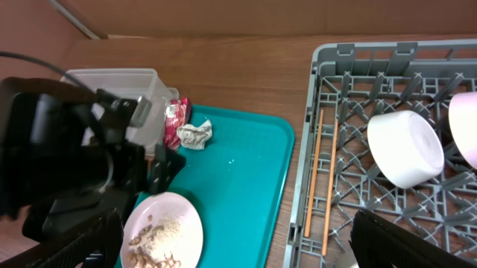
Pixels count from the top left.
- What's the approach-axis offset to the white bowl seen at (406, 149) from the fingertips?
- 215 millimeters from the fingertips.
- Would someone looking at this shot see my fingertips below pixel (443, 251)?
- No.
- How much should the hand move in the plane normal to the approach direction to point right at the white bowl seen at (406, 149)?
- Go 229 millimeters to the right and 83 millimeters down.
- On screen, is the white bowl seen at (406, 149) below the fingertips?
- No.
